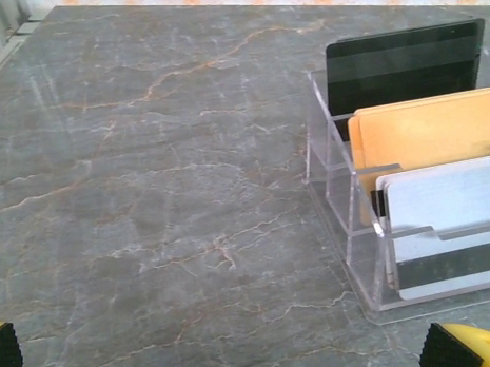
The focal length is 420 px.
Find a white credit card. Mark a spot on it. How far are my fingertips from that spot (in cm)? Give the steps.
Where the fingertips would meet: at (220, 343), depth ~ 9.4 cm
White credit card: at (474, 225), depth ~ 17.8 cm
Ahead = object depth - fingertip depth = 17.8 - 9.4 = 8.4 cm
Right of the fingertips ~ 11.1 cm
Down from the fingertips ~ -1.9 cm
Total distance = sqrt(ahead**2 + right**2 + down**2) = sqrt(8.4**2 + 11.1**2 + (-1.9)**2) = 14.0 cm
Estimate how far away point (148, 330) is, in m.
0.20
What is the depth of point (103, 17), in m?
0.43
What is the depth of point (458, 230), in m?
0.18
